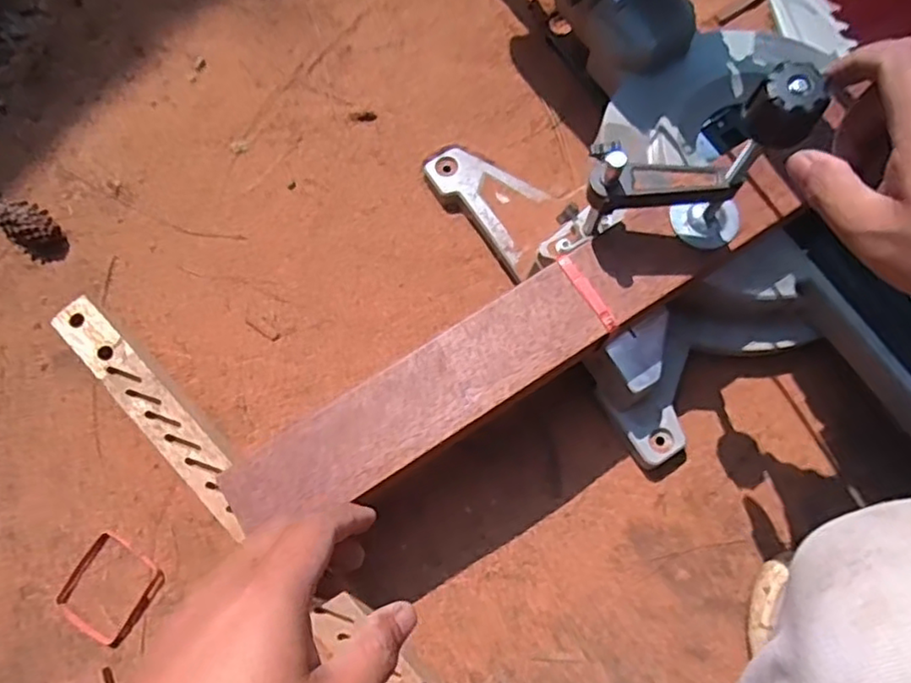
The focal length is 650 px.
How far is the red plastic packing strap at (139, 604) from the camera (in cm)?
54.1
